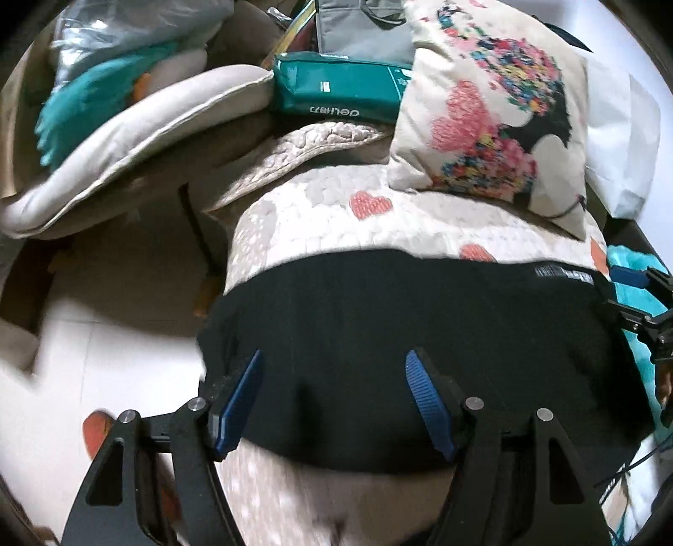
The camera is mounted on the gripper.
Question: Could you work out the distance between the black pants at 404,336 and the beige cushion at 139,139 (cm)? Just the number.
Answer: 30.2

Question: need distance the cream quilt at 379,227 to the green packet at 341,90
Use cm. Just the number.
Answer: 18.7

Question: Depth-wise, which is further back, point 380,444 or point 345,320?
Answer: point 345,320

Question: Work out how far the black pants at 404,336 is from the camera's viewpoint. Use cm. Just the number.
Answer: 17.3

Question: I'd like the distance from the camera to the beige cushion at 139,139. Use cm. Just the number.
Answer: 17.1

